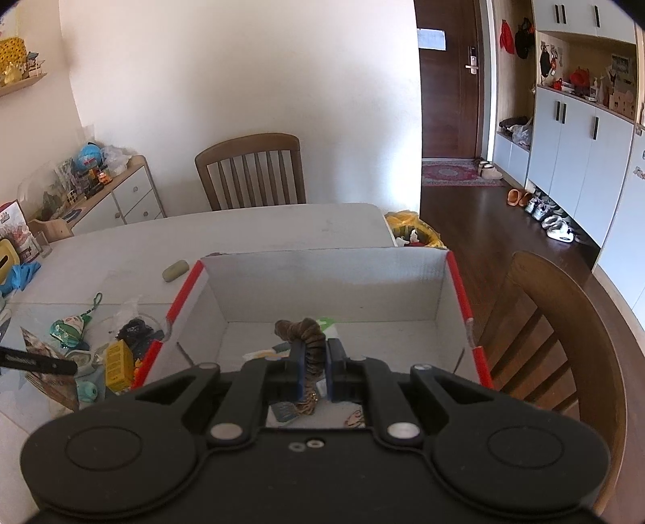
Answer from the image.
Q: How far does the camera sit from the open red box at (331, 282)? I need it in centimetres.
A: 33.8 cm
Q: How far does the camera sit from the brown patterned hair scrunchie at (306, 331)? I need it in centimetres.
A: 13.8 cm
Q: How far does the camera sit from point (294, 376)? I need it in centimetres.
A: 9.4 cm
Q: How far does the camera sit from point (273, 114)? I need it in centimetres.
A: 112.3 cm
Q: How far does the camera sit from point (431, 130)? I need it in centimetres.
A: 251.7 cm
